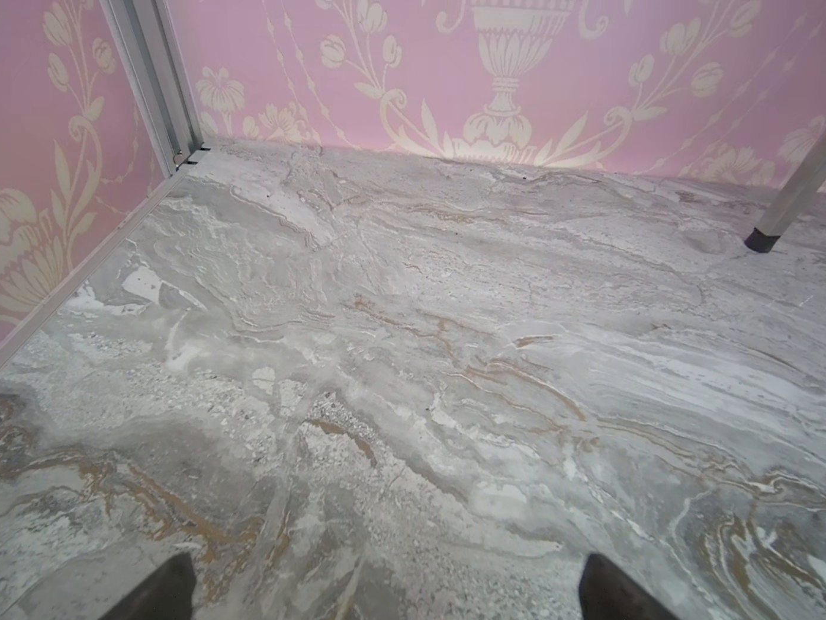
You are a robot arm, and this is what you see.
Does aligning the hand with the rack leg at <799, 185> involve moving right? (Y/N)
Y

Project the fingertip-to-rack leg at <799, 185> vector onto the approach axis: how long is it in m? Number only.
0.21

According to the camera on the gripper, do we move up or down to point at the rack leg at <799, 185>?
up

